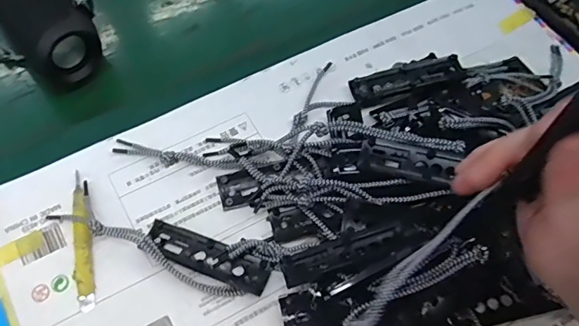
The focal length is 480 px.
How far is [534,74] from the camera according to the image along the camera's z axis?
469mm

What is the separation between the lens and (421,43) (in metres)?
0.481

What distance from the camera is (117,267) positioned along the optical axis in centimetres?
35.5

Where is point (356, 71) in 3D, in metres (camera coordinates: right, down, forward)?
(0.060, -0.085, 0.465)

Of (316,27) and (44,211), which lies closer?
(44,211)

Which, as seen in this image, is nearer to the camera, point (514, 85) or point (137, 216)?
point (137, 216)

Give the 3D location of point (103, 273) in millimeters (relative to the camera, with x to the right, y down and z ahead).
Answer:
(-141, 84, 351)

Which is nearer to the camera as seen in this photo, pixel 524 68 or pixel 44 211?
pixel 44 211

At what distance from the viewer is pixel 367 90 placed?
0.443m

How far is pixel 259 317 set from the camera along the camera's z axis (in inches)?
13.58

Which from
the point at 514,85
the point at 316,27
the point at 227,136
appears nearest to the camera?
the point at 227,136

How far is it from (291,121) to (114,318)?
0.218 m

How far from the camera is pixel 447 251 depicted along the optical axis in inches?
12.92

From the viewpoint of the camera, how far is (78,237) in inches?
14.14

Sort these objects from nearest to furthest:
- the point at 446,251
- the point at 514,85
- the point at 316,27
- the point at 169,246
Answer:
the point at 446,251, the point at 169,246, the point at 514,85, the point at 316,27

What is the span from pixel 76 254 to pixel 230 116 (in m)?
0.174

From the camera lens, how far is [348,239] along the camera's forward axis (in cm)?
35.5

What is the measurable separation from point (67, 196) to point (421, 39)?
0.354 meters

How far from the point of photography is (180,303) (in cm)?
34.8

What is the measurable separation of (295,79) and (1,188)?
270mm

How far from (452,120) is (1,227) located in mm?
358

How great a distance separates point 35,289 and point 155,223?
0.101 m

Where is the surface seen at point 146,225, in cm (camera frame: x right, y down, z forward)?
(-11.4, 5.0, 37.3)
